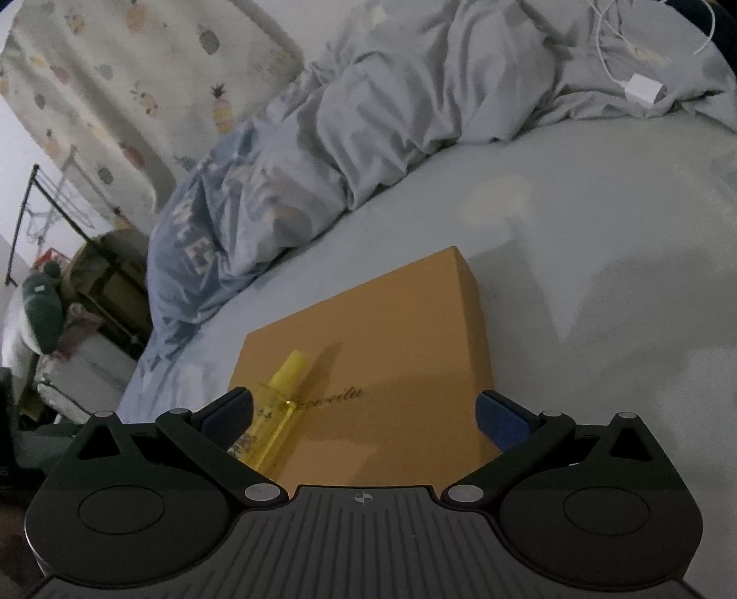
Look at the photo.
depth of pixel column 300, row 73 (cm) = 87
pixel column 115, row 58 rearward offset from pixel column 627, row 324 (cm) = 56
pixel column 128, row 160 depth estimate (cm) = 101
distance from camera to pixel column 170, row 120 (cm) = 96
